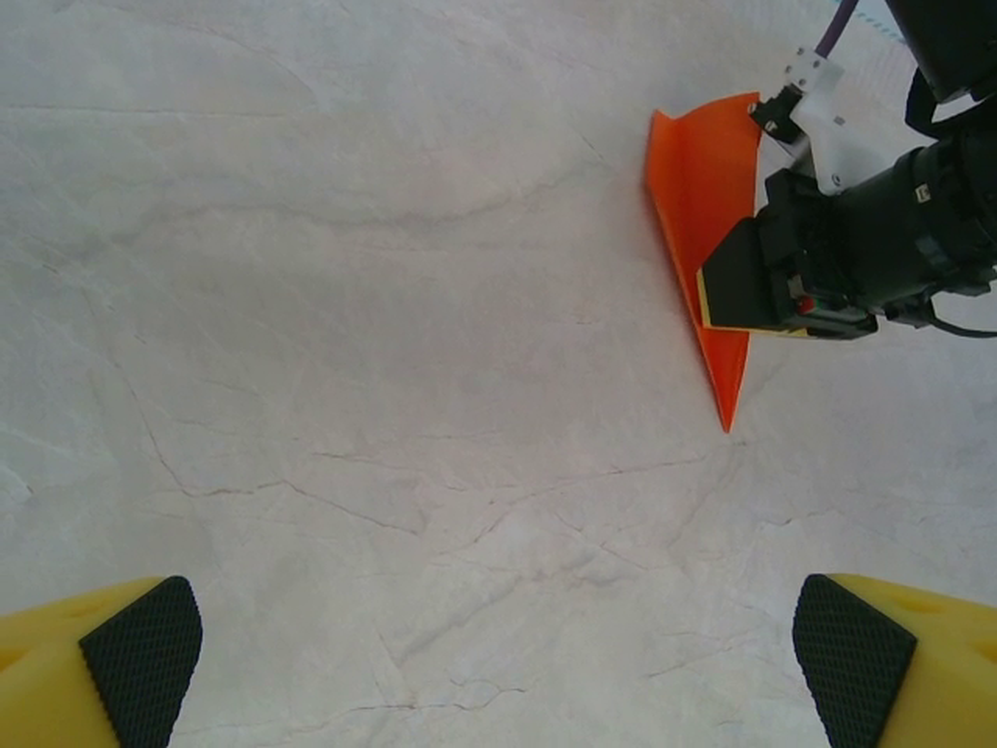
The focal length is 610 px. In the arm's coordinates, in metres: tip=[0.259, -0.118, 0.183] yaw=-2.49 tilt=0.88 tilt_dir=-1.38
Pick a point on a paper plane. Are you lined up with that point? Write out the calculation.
Paper plane: pixel (701, 203)
Going straight down, the gripper lands at: (286, 585)
Gap right in the picture ≈ 0.216 m
Gap up in the picture ≈ 0.214 m
Picture right, in the arm's axes = (cos(yaw), sin(yaw)) = (cos(-2.49), sin(-2.49)) = (-0.795, -0.606)
Picture up, in the arm's axes = (-sin(yaw), cos(yaw)) = (0.606, -0.795)
Move = gap right × picture right + gap up × picture up = 0.216 × (-0.795, -0.606) + 0.214 × (0.606, -0.795) = (-0.042, -0.301) m
New position = tip + move = (0.259, -0.118) + (-0.042, -0.301) = (0.217, -0.419) m
Distance to move = √((-0.042)² + (-0.301)²) = 0.304 m
Lined up (within 0.02 m)? 0.304 ≥ 0.02, so no
